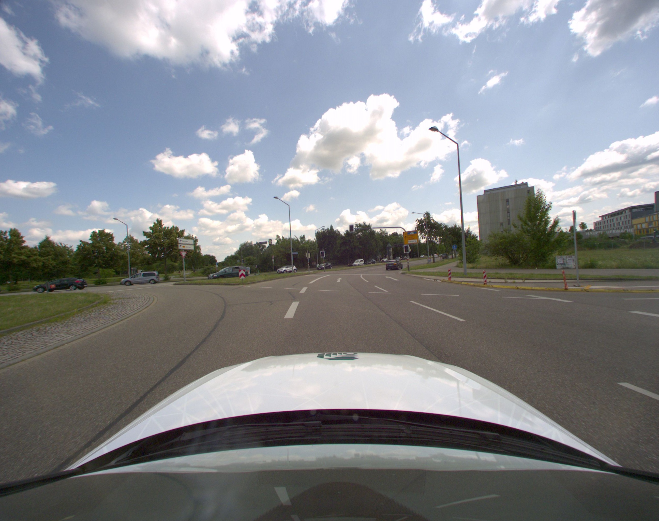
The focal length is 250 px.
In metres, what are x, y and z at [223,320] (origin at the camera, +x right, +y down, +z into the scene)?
(-3.09, 1.68, 6.88)

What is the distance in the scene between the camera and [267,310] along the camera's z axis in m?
8.03

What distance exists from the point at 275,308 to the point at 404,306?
4273mm

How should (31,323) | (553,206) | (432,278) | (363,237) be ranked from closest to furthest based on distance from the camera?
(31,323)
(432,278)
(553,206)
(363,237)

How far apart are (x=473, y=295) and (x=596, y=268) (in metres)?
14.6

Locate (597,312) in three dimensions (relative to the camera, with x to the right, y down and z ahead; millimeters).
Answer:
(6352, 1269, 5941)

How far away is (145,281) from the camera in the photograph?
34.4 m

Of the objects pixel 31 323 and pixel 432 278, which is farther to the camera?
pixel 432 278

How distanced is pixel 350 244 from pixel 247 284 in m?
53.5

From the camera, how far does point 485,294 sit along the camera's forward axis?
30.7 feet

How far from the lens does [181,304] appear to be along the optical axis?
415 inches

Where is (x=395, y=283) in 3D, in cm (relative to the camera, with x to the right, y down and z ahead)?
(378, 148, 1520)

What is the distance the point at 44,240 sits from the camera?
44.3 meters

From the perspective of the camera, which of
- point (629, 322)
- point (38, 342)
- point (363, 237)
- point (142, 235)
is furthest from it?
point (363, 237)

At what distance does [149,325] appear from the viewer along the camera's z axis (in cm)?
659

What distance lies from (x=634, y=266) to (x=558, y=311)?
16.6 m

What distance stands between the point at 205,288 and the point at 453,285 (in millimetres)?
17283

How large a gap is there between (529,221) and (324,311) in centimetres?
2314

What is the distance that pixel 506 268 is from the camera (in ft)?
71.8

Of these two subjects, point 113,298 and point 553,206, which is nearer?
point 113,298

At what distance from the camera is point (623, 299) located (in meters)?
7.23

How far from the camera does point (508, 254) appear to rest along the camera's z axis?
22515 millimetres

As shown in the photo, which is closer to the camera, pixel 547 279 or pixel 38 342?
pixel 38 342
